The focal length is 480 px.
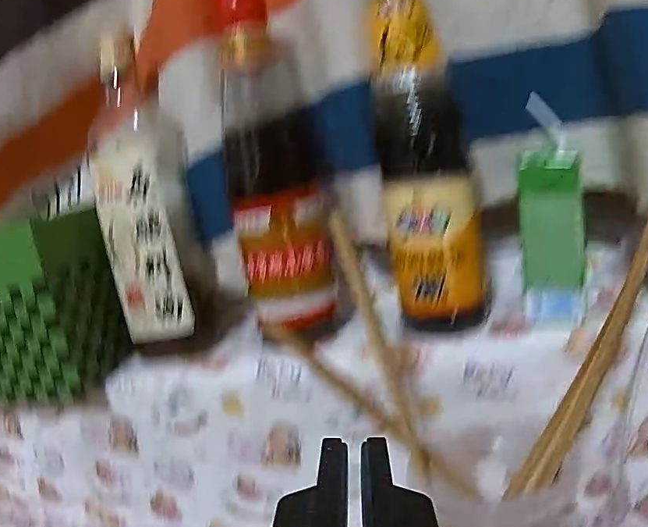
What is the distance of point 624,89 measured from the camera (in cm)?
22.0

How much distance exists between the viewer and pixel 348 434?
11.85 inches

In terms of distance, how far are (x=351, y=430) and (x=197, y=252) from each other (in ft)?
0.564

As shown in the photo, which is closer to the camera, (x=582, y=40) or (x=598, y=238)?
(x=582, y=40)

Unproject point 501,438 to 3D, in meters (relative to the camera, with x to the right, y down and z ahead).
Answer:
(0.114, 0.110, 0.276)

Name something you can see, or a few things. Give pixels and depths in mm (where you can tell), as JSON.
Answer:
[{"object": "cup", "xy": [501, 521], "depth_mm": 190}, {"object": "white cable", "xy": [643, 336]}]

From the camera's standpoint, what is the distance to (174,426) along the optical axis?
0.321m

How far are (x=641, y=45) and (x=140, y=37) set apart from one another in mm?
381

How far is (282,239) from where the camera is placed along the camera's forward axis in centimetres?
30.7

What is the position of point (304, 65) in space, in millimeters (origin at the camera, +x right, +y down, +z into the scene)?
(-15, -141, 320)

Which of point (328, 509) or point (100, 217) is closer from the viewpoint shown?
point (328, 509)

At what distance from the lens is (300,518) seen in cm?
8.6

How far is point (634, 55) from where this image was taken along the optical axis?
20.1 centimetres

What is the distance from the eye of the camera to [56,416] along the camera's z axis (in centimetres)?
33.7

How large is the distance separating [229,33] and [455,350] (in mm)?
253

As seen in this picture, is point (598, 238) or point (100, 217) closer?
point (100, 217)

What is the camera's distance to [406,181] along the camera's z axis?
10.95 inches

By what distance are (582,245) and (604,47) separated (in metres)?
0.134
